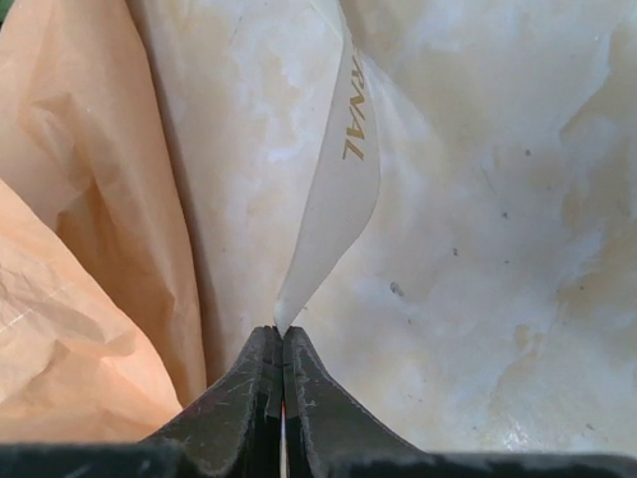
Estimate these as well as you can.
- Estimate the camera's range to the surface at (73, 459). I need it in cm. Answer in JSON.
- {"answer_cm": 3.2}
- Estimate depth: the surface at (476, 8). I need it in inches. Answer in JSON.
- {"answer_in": 6.5}
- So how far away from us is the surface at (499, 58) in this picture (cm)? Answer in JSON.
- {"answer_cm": 16.1}
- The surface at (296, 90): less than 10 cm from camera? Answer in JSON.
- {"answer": false}
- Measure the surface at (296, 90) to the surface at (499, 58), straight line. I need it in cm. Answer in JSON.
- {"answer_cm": 8.1}
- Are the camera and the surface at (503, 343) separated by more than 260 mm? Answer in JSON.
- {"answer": false}
